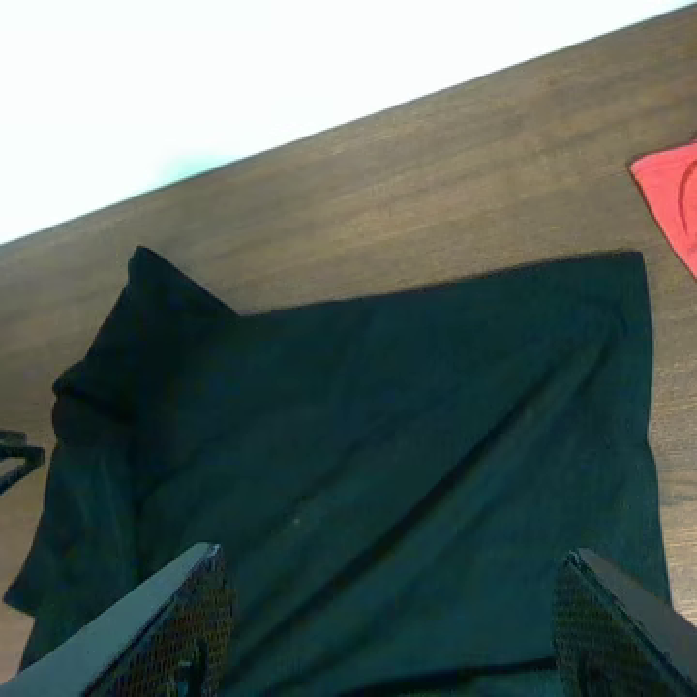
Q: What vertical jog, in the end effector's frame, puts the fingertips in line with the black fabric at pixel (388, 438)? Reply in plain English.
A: It's 21.2 centimetres down in the gripper's frame.
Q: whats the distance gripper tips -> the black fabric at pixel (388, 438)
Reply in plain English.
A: About 42.6 centimetres straight-line.
